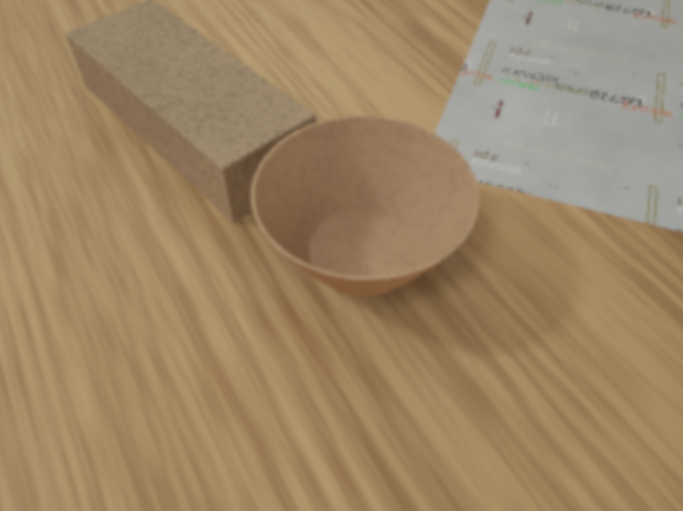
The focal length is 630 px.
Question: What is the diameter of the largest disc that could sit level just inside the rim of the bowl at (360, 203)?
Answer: 9.4 cm

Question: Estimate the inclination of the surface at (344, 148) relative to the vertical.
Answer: 27°

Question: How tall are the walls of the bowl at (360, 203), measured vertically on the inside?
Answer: 4.1 cm

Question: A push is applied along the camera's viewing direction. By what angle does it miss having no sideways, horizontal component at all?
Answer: 38°

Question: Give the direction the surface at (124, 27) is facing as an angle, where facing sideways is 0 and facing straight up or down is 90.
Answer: 90°

